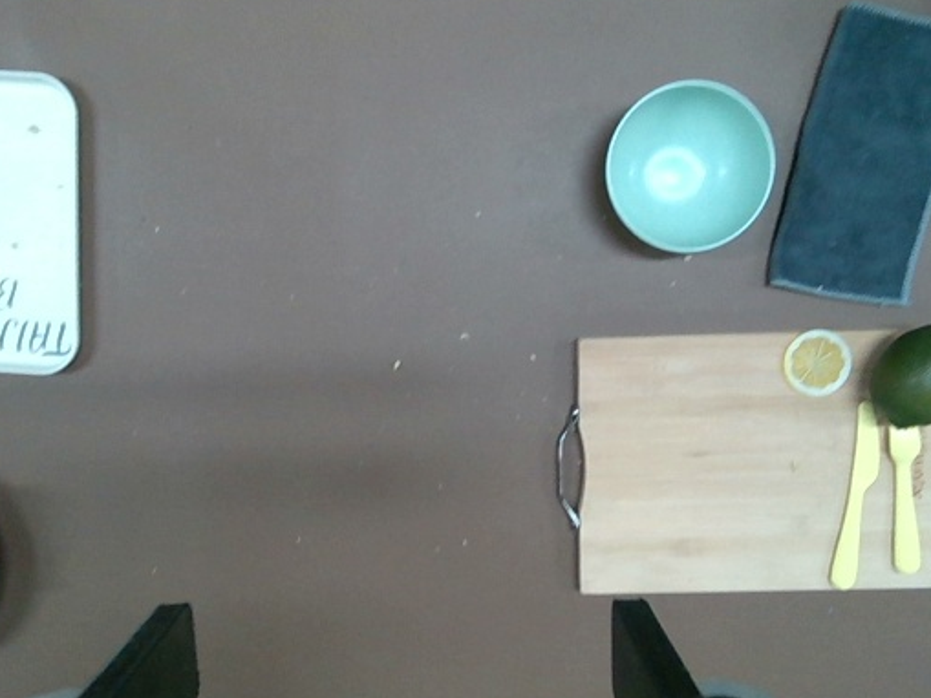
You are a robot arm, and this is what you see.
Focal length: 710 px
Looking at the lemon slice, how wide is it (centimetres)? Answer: 5.9
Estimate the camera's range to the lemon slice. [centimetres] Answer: 61.2
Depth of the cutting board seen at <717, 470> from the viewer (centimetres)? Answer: 62.9
